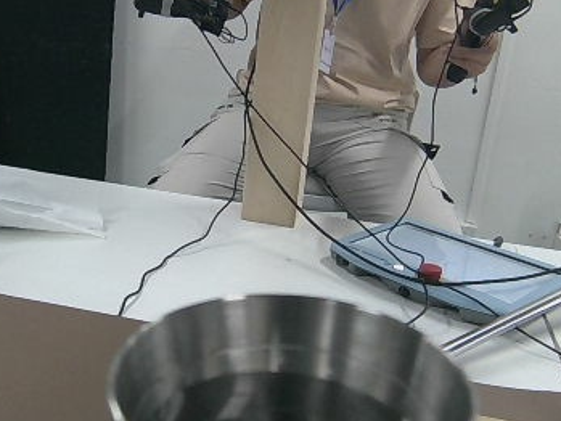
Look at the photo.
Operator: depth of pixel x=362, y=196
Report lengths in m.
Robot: 1.54 meters
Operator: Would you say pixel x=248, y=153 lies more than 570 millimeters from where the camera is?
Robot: yes
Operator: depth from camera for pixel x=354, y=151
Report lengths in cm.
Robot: 158 centimeters
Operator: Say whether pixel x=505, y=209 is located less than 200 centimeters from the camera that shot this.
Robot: no
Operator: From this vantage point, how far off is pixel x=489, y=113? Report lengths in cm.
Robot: 252 centimeters
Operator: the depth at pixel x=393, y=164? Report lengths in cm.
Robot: 153 centimeters
